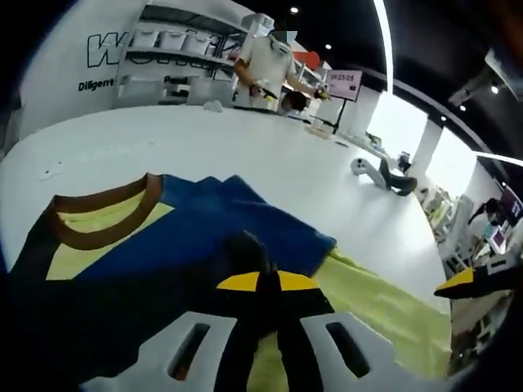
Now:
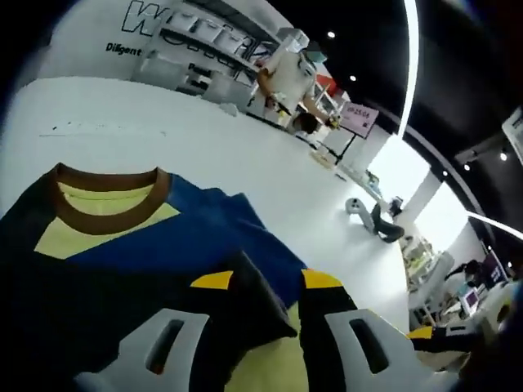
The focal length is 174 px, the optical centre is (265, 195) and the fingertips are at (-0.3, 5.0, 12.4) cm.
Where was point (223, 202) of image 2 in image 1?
[218, 189]
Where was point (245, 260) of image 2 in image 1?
[250, 239]
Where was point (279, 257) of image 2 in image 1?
[286, 229]
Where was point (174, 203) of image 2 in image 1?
[168, 201]
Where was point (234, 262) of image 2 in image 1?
[238, 243]
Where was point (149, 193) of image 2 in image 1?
[142, 198]
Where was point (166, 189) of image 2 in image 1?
[158, 190]
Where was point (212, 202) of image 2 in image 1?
[205, 191]
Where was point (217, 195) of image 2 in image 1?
[212, 184]
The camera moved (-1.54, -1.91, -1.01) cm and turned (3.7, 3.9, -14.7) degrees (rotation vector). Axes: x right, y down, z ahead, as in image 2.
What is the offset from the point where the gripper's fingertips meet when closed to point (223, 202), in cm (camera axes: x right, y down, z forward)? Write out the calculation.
Same point in image 1: (218, 189)
Lens distortion: small
Without the rotation = (218, 189) rotated by (-3.7, -3.9, 14.7) degrees = (207, 187)
Shift in x = 207 - 223 = -16 px
Pixels from centre = 207 - 265 = -58 px
Depth = (focal length × move right - pixels from centre × move ahead) / shift = (174 × (-1.54) - (-58) × (-1.01)) / (-16) = (-267.96 - 58.58) / (-16) = -326.54 / (-16) = 20.4 cm
Right of the camera ≈ -5.1 cm
Down from the camera ≈ 0.8 cm
From the fingertips = (right, down, depth) - fingertips = (-5.1, 0.8, 20.4) - (-0.3, 5.0, 12.4) = (-4.8, -4.2, 8.0) cm
Between the fingers? no
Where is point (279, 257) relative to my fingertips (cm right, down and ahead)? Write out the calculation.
Same point in image 1: (286, 229)
Lens distortion: small
Without the rotation = (286, 229) rotated by (-3.7, -3.9, 14.7) degrees = (264, 243)
Shift in x = 264 - 279 = -15 px
Pixels from centre = 264 - 265 = -1 px
Depth = (focal length × move right - pixels from centre × move ahead) / shift = (174 × (-1.54) - (-1) × (-1.01)) / (-15) = (-267.96 - 1.01) / (-15) = -268.97 / (-15) = 17.9 cm
Right of the camera ≈ 1.4 cm
Down from the camera ≈ 6.7 cm
From the fingertips = (right, down, depth) - fingertips = (1.4, 6.7, 17.9) - (-0.3, 5.0, 12.4) = (1.7, 1.7, 5.5) cm
Between the fingers? no
